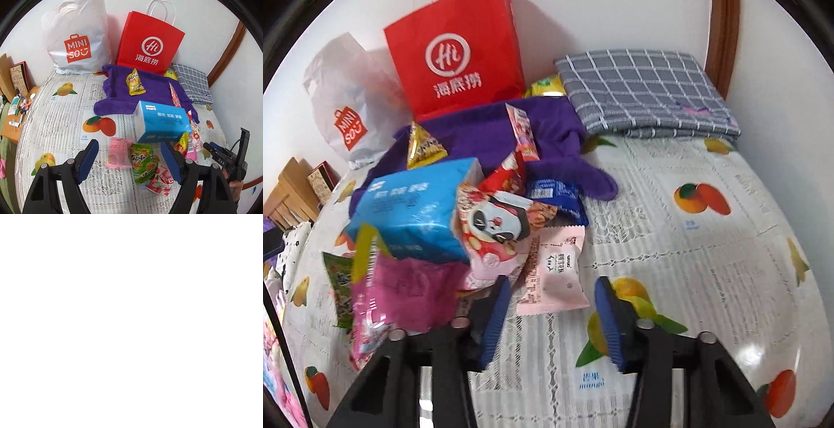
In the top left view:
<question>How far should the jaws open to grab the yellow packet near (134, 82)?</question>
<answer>Approximately 49 millimetres.</answer>
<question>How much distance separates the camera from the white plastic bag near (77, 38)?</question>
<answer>Close to 214 millimetres.</answer>
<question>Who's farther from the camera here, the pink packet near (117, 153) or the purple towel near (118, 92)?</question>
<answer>The purple towel is deeper.</answer>
